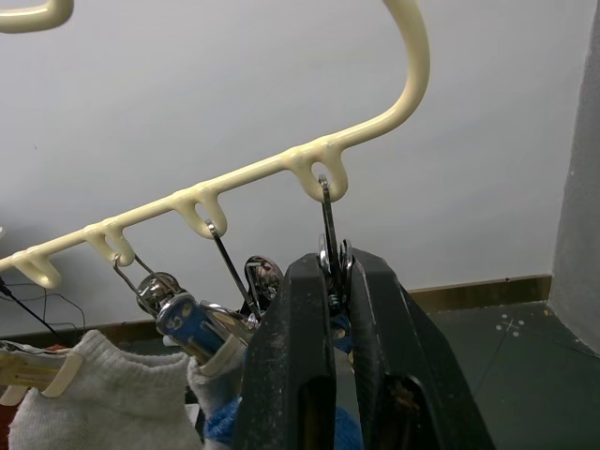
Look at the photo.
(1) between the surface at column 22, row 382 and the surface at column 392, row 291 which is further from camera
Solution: The surface at column 22, row 382.
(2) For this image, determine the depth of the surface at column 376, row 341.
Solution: 65 millimetres.
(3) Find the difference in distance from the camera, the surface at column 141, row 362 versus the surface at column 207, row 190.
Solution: 41 millimetres.
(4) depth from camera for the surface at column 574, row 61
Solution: 672 millimetres.
